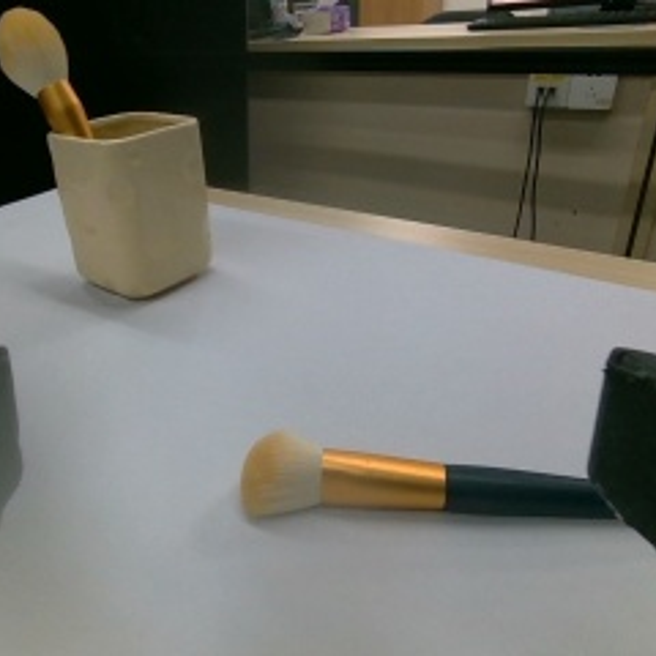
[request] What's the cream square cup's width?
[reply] Maybe 9.5 cm.
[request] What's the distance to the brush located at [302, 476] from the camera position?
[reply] About 22.1 cm.
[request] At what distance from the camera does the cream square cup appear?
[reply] It's 35.8 cm away.
